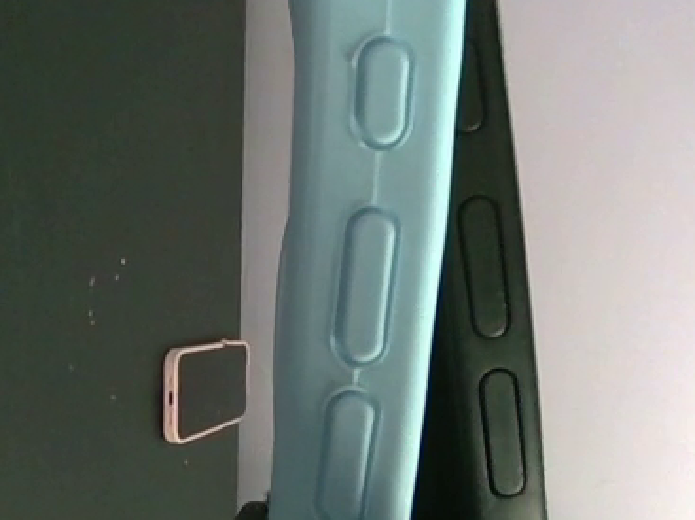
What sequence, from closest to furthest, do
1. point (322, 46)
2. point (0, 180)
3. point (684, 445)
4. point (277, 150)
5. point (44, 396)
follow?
point (322, 46), point (0, 180), point (44, 396), point (684, 445), point (277, 150)

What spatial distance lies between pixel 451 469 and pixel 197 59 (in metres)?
0.595

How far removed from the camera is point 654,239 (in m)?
0.700

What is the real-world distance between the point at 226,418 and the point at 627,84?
482 mm

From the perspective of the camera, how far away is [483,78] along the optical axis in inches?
2.54

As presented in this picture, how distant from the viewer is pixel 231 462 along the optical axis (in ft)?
2.349

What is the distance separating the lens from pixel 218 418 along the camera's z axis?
65.7cm

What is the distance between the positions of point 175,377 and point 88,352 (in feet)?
0.364

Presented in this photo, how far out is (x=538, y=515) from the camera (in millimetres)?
67

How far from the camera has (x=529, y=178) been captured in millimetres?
726

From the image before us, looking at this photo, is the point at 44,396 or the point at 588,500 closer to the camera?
the point at 44,396

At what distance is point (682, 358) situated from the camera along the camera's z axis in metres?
0.696

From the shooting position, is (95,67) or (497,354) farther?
(95,67)

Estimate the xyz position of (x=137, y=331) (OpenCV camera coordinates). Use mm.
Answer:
(-153, 52, 536)

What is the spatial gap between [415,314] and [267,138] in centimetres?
75.1

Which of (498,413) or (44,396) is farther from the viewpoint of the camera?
(44,396)

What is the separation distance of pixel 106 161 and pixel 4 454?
0.197 m

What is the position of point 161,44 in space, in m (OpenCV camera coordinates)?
(-0.139, -0.162, 0.557)

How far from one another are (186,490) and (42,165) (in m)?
0.320

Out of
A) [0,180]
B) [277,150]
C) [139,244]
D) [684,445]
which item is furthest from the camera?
[277,150]

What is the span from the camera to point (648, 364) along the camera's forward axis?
70.2 centimetres

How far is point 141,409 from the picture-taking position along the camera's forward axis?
0.542m

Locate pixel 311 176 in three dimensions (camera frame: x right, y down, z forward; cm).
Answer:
(-0.3, -0.6, 5.2)
